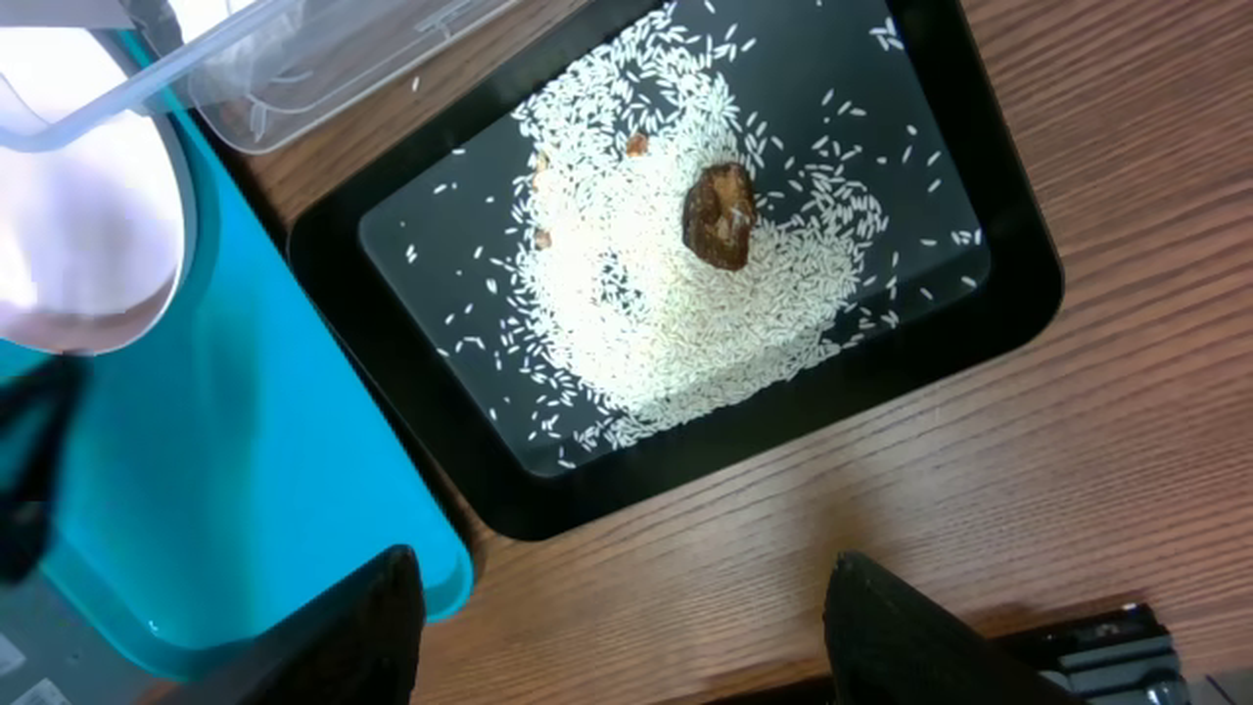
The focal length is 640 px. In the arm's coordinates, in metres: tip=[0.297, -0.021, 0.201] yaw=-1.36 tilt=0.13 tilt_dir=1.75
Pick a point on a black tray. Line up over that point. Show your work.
Black tray: at (533, 500)
Where the gripper would land: (684, 246)
Gap right in the picture ≈ -0.073 m
Gap up in the picture ≈ -0.142 m
Picture right, in the arm's axes = (cos(yaw), sin(yaw)) = (cos(-1.36), sin(-1.36)) = (0.209, -0.978)
Picture up, in the arm's axes = (-sin(yaw), cos(yaw)) = (0.978, 0.209)
Move = gap right · picture right + gap up · picture up = -0.073 · (0.209, -0.978) + (-0.142) · (0.978, 0.209) = (-0.154, 0.042) m
Target = tip + move = (0.297, -0.021) + (-0.154, 0.042) = (0.143, 0.021) m
Length of the move = √((-0.154)² + 0.042²) = 0.160 m
Lined up already (within 0.02 m)? 0.160 ≥ 0.02, so no
